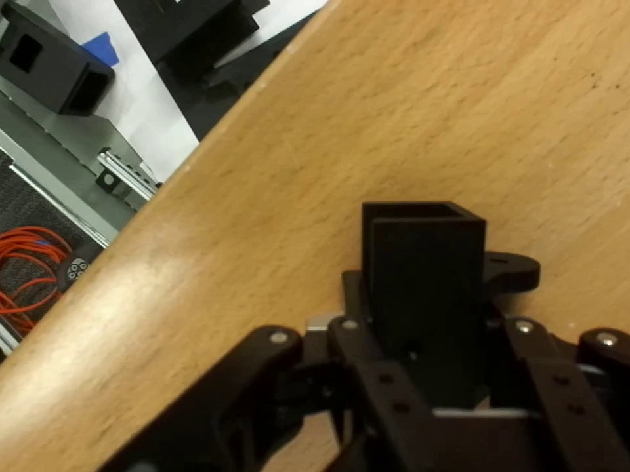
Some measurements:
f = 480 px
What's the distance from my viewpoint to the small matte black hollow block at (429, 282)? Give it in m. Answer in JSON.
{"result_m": 0.138}
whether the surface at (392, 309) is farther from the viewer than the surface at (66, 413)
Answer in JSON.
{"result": false}
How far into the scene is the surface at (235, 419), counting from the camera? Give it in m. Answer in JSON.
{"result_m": 0.094}
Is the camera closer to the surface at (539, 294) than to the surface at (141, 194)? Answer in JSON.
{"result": true}
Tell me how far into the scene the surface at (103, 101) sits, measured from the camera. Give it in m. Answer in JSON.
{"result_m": 0.391}
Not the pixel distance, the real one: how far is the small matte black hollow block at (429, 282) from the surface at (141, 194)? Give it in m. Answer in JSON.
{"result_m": 0.286}
